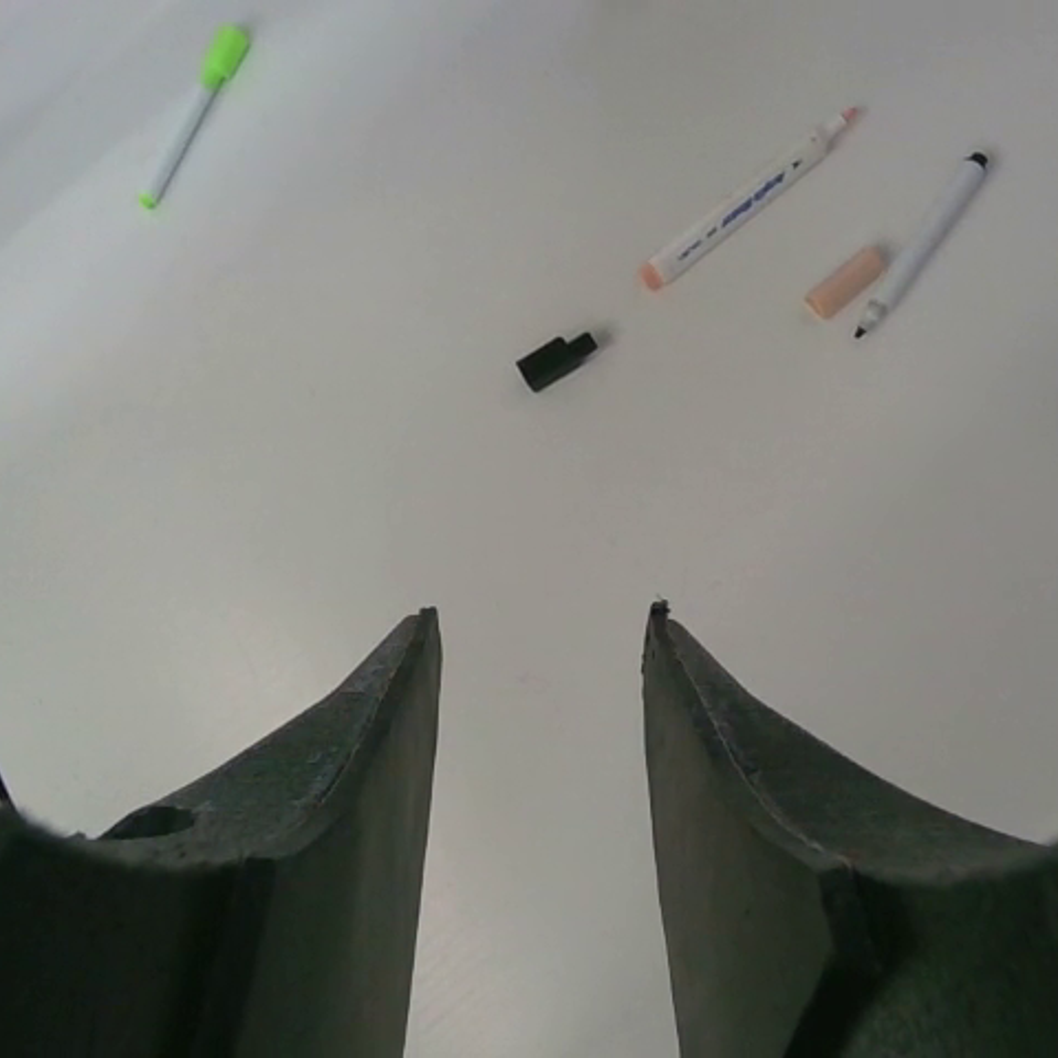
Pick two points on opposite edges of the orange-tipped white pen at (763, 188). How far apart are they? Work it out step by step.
Actual span ~ 11.4 cm
Opposite edges: (644, 283), (858, 113)
Span in pixels = sqrt((858 - 644)**2 + (283 - 113)**2) = 273 px
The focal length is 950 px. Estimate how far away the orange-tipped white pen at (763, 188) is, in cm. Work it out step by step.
Distance = focal length * actual span / span in pixels = 950 * 11.4 / 273 = 39.7 cm
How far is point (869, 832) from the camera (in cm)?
7.2
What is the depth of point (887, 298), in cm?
36.7
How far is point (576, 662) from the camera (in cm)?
37.5
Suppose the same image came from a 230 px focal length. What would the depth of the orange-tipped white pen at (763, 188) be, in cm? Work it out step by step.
Distance = focal length * actual span / span in pixels = 230 * 11.4 / 273 = 9.6 cm
